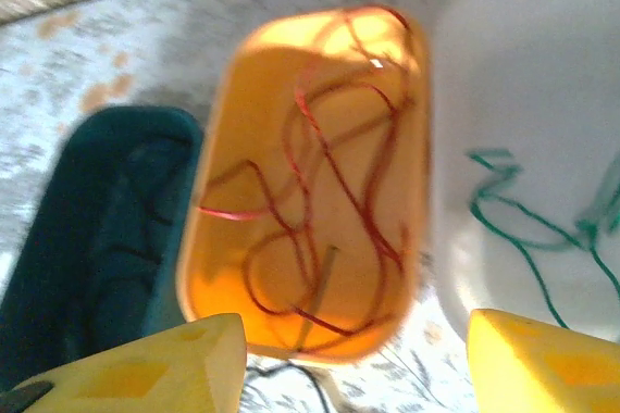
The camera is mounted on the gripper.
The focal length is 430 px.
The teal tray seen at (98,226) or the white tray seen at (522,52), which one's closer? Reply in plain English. Of the two, the white tray seen at (522,52) and the teal tray seen at (98,226), the one nearest the camera is the white tray.
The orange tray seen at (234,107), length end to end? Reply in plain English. The span of the orange tray seen at (234,107) along its longest direction is 9.5 inches.
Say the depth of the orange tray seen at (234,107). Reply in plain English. The orange tray seen at (234,107) has a depth from the camera of 13.3 inches.
